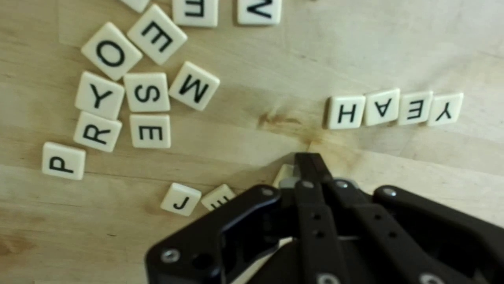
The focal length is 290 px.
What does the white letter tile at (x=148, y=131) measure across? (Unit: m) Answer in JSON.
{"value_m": 0.019}
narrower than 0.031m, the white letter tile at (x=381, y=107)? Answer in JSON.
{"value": true}
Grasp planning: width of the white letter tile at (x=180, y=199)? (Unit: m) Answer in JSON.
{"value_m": 0.019}
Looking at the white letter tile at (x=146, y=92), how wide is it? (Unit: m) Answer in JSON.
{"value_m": 0.019}
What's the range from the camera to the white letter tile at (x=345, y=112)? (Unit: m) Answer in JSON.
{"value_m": 0.156}
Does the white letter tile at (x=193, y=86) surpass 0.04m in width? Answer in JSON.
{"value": false}
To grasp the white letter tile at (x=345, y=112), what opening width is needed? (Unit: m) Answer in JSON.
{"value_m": 0.019}
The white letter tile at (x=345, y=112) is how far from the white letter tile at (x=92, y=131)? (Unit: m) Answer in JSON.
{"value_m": 0.129}
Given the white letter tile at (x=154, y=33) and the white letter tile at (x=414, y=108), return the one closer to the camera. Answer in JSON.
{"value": "white letter tile at (x=154, y=33)"}
